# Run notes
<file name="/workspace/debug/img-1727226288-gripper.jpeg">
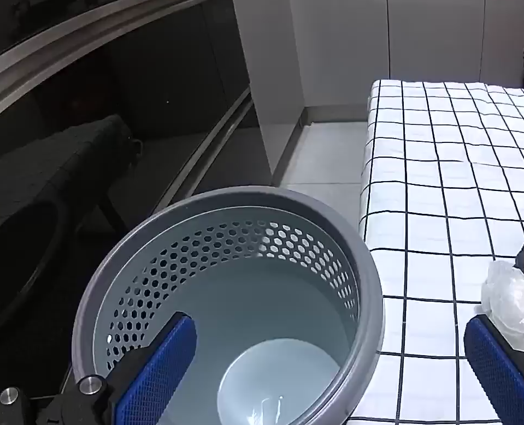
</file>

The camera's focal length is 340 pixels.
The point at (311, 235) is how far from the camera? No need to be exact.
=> 31 cm.
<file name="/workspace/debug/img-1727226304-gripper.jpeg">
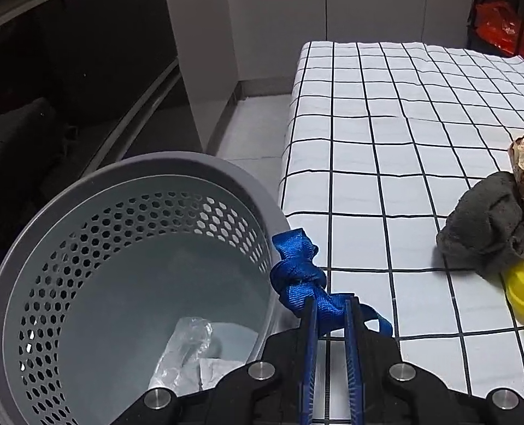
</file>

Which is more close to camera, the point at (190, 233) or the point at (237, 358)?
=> The point at (190, 233).
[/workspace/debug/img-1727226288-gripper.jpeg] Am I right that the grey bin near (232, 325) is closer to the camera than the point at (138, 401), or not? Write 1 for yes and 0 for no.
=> 0
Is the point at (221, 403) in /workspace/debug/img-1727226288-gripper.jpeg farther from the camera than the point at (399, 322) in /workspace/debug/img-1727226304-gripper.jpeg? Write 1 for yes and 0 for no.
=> 1
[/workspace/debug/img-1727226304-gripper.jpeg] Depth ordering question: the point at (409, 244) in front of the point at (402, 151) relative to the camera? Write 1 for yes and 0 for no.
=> 1
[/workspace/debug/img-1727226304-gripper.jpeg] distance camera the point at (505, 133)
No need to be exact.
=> 28 cm.
